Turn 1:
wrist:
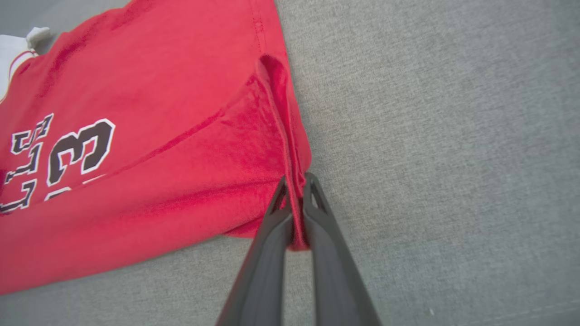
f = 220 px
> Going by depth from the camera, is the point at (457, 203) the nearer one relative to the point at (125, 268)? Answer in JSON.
{"result": true}
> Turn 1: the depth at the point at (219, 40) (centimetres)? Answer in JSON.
{"result_cm": 16.1}
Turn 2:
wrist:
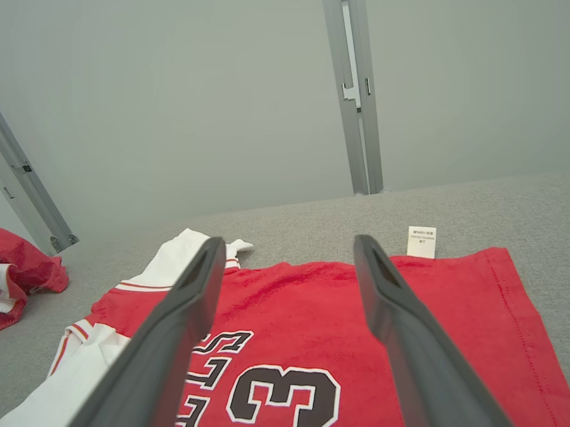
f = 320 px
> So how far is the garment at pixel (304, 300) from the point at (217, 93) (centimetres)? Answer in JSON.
{"result_cm": 62.2}
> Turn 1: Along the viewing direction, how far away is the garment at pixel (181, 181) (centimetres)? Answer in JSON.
{"result_cm": 14.4}
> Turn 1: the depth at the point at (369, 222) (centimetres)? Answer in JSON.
{"result_cm": 12.5}
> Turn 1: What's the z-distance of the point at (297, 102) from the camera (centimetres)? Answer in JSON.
{"result_cm": 13.6}
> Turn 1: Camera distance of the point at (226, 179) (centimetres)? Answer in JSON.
{"result_cm": 13.8}
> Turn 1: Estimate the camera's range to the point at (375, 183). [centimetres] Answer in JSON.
{"result_cm": 12.6}
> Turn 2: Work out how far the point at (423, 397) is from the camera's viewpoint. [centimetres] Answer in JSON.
{"result_cm": 6.1}
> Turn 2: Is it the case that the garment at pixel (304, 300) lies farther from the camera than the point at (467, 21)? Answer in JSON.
{"result": false}
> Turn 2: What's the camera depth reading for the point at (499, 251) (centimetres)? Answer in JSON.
{"result_cm": 28.8}
